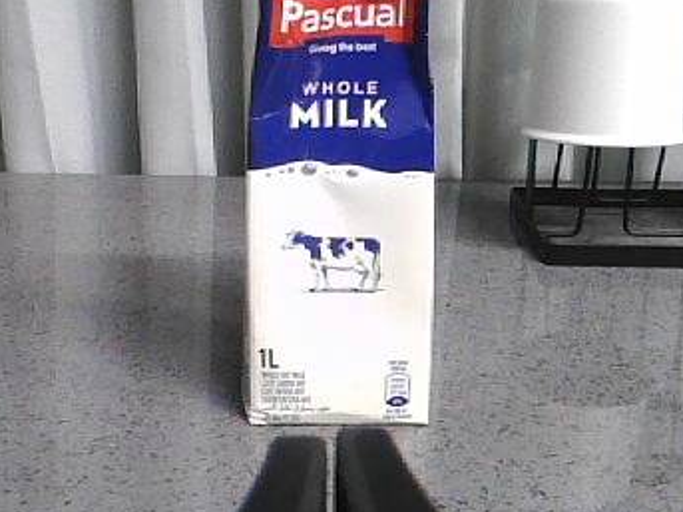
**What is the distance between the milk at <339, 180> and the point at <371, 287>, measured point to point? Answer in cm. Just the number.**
4.5

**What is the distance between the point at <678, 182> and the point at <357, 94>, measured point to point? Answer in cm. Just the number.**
41.0

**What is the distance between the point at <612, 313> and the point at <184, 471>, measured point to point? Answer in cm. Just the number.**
26.2

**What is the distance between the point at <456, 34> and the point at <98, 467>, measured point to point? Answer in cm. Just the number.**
48.6

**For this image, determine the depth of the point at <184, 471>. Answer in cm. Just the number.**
36.9

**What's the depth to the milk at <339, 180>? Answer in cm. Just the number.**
37.2

